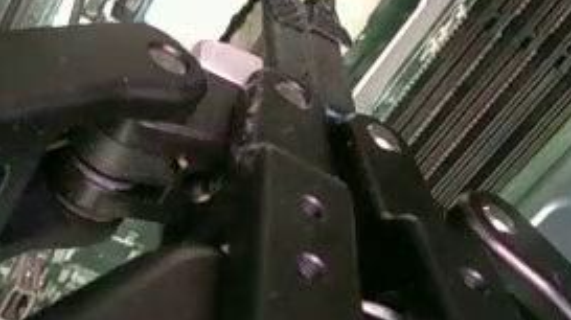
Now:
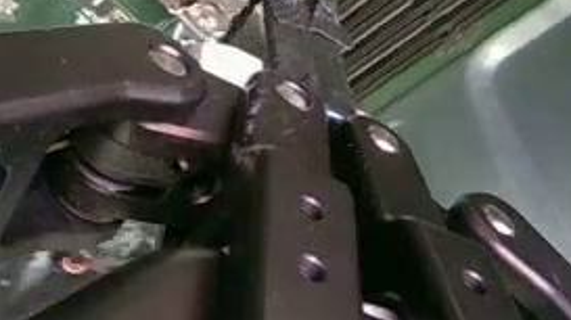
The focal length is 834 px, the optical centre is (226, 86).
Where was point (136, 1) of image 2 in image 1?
hidden
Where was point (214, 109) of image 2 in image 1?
on the gripper
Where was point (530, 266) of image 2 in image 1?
on the gripper
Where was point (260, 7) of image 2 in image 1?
on the gripper
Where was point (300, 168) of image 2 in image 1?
on the gripper
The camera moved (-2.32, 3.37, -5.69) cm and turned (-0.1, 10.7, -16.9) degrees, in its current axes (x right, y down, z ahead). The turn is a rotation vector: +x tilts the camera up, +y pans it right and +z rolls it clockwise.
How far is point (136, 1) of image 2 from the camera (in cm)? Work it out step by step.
Match in image 1: hidden, so can't triangulate
Estimated depth: about 25.9 cm
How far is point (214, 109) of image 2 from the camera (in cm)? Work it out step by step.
Match in image 1: it moves with the camera, so can't triangulate
Estimated depth: about 11.8 cm
